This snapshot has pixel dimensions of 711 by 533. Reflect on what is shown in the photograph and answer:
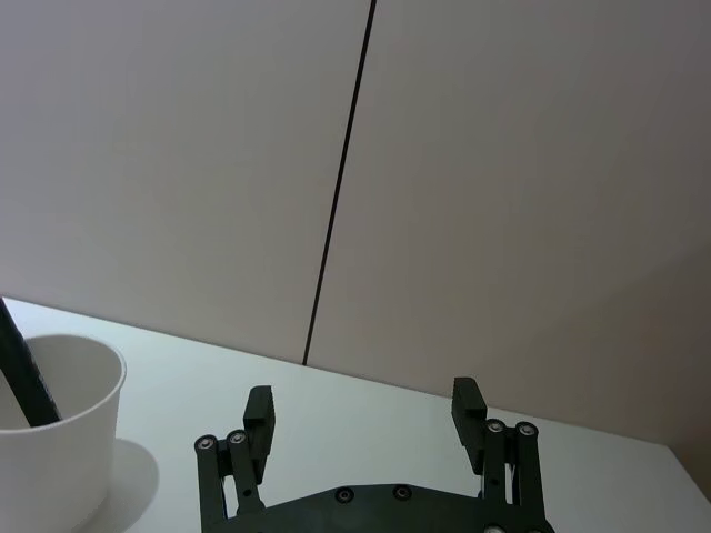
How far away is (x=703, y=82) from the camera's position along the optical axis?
345 millimetres

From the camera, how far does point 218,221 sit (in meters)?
0.44

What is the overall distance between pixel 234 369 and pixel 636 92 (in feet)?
1.50

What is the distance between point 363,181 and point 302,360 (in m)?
0.22

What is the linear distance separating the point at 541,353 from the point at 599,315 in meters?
0.07

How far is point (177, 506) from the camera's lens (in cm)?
32.6

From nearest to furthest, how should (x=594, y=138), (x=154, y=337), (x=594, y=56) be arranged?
(x=594, y=56)
(x=594, y=138)
(x=154, y=337)

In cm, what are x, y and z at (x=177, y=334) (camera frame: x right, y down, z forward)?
(-20.3, 7.8, 50.4)

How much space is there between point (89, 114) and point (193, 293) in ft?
0.66

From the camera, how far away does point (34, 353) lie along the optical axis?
0.960ft

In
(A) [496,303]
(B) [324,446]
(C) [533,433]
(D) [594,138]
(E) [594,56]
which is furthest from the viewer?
(A) [496,303]

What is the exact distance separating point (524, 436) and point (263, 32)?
1.195ft

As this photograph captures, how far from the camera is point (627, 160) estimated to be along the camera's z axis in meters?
0.38

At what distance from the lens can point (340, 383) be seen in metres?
0.49

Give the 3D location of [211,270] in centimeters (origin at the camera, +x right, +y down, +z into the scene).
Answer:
(-15.0, 0.4, 46.5)

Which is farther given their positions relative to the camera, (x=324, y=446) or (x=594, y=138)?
(x=324, y=446)

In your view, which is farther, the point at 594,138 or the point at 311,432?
the point at 311,432

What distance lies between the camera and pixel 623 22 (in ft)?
1.10

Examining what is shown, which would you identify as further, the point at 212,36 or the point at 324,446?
the point at 324,446

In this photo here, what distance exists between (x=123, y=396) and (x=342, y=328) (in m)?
0.22

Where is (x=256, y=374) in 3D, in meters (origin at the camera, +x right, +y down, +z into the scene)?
(-0.105, 0.117, 0.476)

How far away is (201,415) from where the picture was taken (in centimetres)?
40.8

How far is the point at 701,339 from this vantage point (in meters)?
0.43
